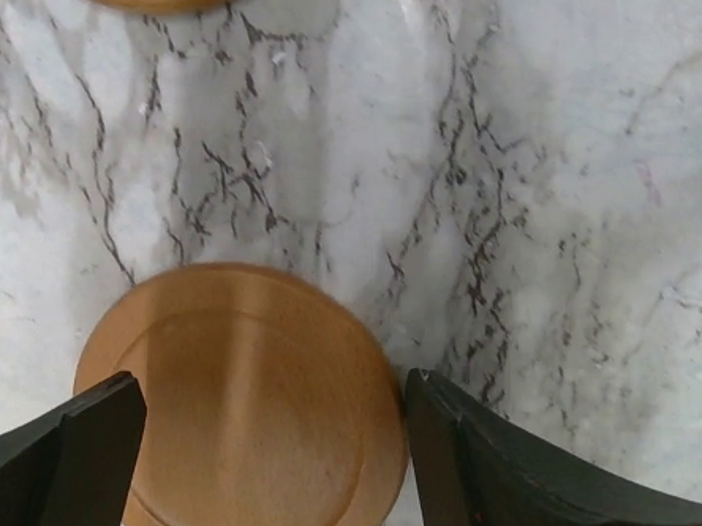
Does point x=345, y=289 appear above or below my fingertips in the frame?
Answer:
Point x=345, y=289 appears above the fingertips in the frame.
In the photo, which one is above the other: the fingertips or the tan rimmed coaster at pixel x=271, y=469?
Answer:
The fingertips appear above the tan rimmed coaster at pixel x=271, y=469 in the photo.
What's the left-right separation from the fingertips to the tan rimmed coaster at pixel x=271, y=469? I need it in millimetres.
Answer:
Just about 1 millimeter left.
